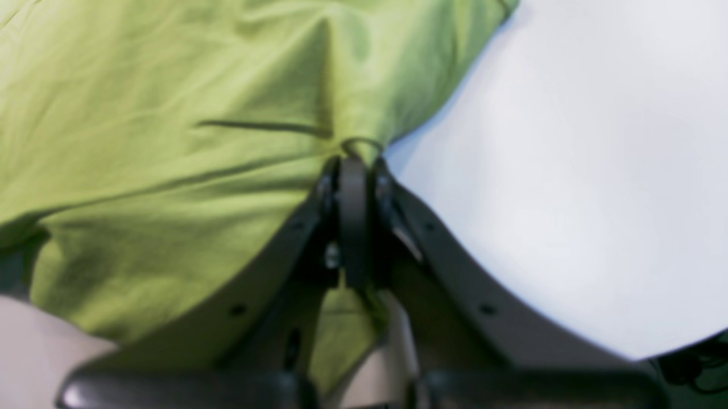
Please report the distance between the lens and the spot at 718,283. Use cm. It's 10.5 centimetres away.
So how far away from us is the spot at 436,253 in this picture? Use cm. 7.2 centimetres from the camera.
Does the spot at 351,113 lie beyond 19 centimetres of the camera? no
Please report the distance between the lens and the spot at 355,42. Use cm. The depth is 12.5 centimetres.
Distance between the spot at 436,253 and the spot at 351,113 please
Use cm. Roughly 6.7 centimetres.
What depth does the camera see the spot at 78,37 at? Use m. About 0.162 metres from the camera.
